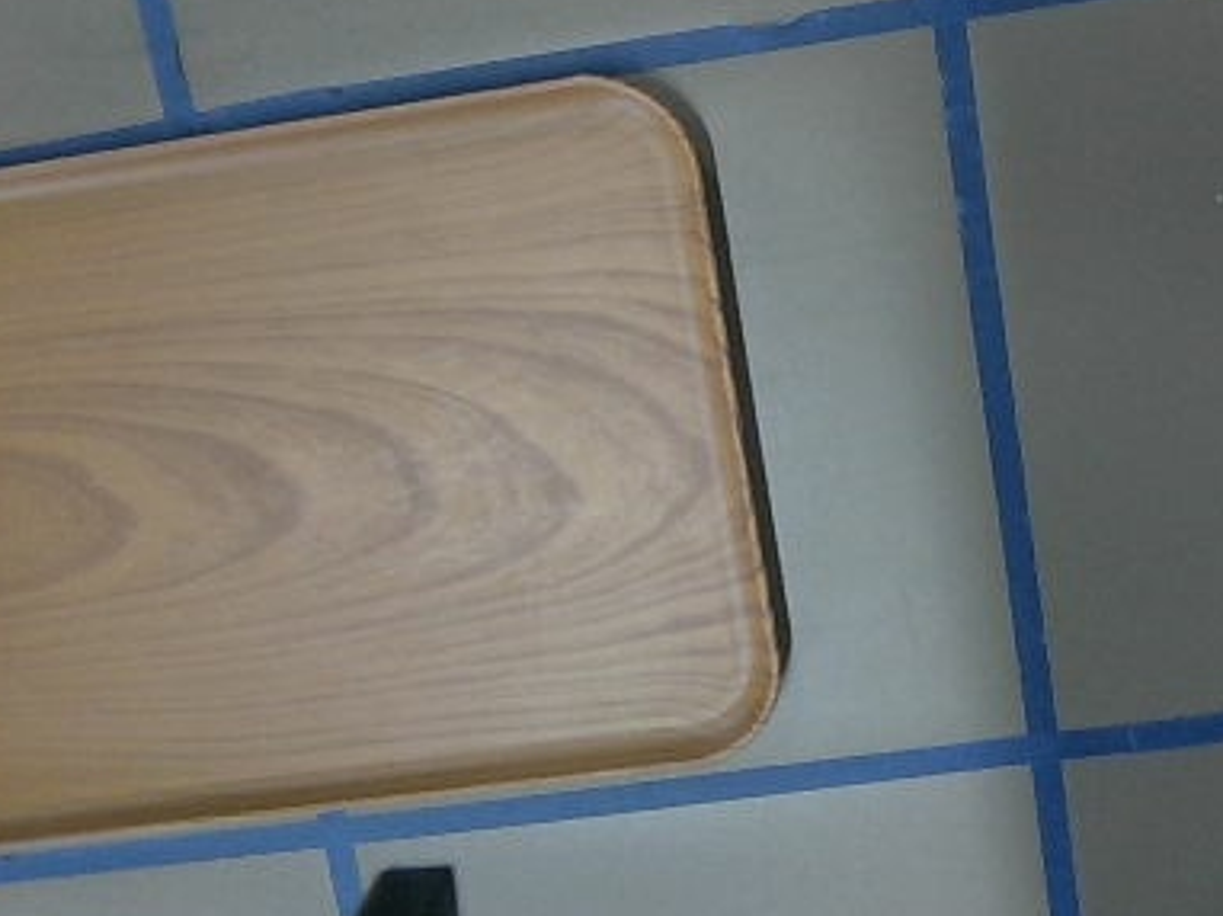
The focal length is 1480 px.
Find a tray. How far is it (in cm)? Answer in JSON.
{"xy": [276, 466], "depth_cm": 48.2}
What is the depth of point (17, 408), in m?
0.484
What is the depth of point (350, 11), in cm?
45.7
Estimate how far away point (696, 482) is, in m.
0.476
